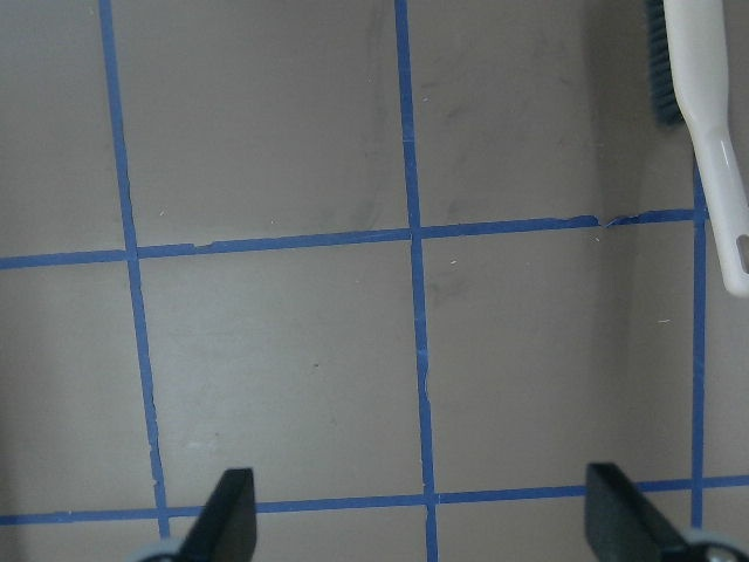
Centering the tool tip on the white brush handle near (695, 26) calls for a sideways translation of 0.214 metres right.
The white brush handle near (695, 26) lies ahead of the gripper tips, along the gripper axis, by 0.242 metres.
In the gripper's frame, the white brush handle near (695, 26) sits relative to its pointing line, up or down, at 0.218 metres up.
